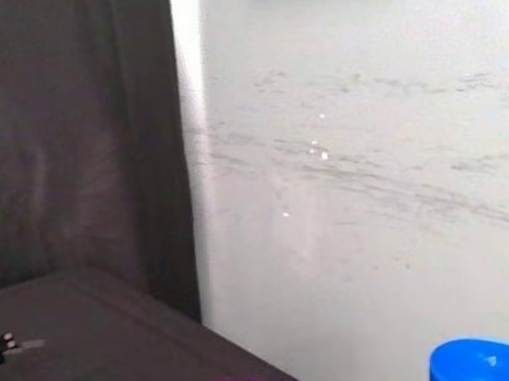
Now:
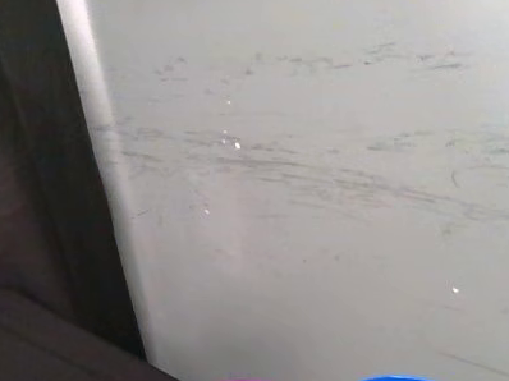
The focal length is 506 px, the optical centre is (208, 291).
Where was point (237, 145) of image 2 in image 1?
[324, 155]
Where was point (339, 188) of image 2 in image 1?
[419, 202]
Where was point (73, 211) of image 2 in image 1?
[161, 203]
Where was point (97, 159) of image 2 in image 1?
[186, 158]
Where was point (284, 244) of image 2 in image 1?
[358, 250]
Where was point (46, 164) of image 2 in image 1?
[144, 157]
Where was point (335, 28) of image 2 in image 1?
[434, 57]
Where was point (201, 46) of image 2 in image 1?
[302, 64]
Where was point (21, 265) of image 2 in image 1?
[110, 246]
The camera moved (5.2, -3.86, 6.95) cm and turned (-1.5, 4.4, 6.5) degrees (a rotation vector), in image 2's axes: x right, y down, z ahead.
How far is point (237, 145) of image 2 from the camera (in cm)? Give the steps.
Same point in image 1: (324, 155)
Lens distortion: small
Corrected for the turn = (324, 155) rotated by (1.5, -4.4, -6.5) degrees = (268, 133)
Parallax in x = 268 - 237 = 31 px
Pixels from centre = 268 - 208 = 60 px
Depth = (focal length * move right - pixels from centre * move ahead) / parallax = (506 * 5.2 - 60 * 6.95) / 31 = (2631.2 - 417) / 31 = 2214.2 / 31 = 71.4 cm
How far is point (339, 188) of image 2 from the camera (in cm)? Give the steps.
Same point in image 1: (419, 202)
Lens distortion: small
Corrected for the turn = (419, 202) rotated by (1.5, -4.4, -6.5) degrees = (364, 170)
Parallax in x = 364 - 339 = 25 px
Pixels from centre = 364 - 208 = 156 px
Depth = (focal length * move right - pixels from centre * move ahead) / parallax = (506 * 5.2 - 156 * 6.95) / 25 = (2631.2 - 1084.2) / 25 = 1547 / 25 = 61.9 cm
